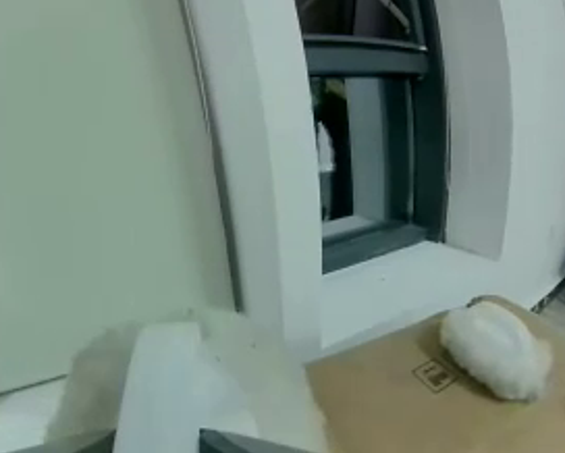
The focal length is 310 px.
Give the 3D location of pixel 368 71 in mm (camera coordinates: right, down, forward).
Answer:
(285, -482, 1008)

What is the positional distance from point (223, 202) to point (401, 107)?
0.898 meters

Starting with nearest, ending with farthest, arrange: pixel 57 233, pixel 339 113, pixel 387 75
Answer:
1. pixel 57 233
2. pixel 387 75
3. pixel 339 113

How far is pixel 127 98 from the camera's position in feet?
1.779

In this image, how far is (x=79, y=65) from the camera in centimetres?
48.6

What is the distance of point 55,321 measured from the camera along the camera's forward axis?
0.528 metres

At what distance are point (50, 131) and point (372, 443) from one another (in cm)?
72.0

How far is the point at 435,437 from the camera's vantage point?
0.356 meters

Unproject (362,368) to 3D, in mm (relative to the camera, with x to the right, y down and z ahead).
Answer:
(134, 213, 474)

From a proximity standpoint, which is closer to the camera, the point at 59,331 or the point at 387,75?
the point at 59,331

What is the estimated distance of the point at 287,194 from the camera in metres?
0.541

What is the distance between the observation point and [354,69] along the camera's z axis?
965mm

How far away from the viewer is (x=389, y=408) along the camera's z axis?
1.321 feet

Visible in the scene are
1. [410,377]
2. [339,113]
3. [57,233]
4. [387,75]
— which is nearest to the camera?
[410,377]

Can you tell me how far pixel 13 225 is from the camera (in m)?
0.461

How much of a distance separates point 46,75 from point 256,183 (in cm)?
44.1

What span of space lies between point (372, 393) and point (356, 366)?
0.185ft

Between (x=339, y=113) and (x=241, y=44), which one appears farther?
(x=339, y=113)

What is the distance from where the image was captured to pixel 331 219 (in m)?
1.410

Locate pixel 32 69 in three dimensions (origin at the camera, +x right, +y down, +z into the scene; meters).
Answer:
(-0.426, -0.318, 0.440)

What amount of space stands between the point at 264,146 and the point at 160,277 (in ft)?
1.163

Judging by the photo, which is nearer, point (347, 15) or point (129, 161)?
point (129, 161)

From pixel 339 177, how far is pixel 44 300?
1.182 meters
